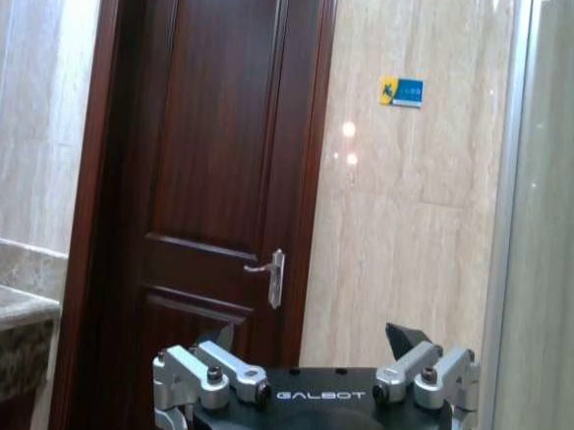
depth to the point at (447, 241): 88.7 cm
nearer to lens (the point at (392, 280) / the point at (184, 380)): The point at (184, 380)
camera range to the point at (413, 251): 90.1 cm
